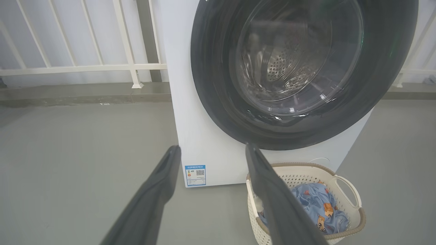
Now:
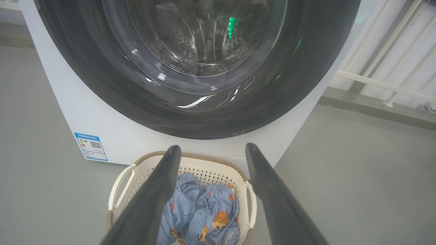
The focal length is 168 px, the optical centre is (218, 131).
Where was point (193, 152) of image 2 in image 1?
[279, 162]
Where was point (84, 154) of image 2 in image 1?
[186, 183]
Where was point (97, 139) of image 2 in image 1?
[203, 167]
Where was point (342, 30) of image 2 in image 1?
[401, 54]
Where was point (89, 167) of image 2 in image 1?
[189, 194]
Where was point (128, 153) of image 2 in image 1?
[225, 174]
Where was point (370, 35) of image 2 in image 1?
hidden
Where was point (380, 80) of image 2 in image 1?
hidden
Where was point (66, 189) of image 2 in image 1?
[182, 216]
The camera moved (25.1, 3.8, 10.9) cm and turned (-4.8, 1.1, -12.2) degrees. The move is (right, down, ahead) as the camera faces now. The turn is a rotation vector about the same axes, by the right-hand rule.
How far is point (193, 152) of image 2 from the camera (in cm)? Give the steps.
Match in image 1: (279, 162)
Lens distortion: small
With the camera's turn undone = (279, 162) rotated by (4.8, -1.1, 12.2) degrees = (268, 159)
Disparity in x = 268 - 193 = 75 px
Pixels from centre = 268 - 218 = 50 px
Depth = (focal length * move right - pixels from centre * move ahead) / disparity = (168 * 25.1 - 50 * 10.9) / 75 = (4216.8 - 545) / 75 = 3671.8 / 75 = 49.0 cm
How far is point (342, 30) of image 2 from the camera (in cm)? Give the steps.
Match in image 1: (401, 54)
Lens distortion: too large to triangulate
Depth by eye ≈ 24.0 cm
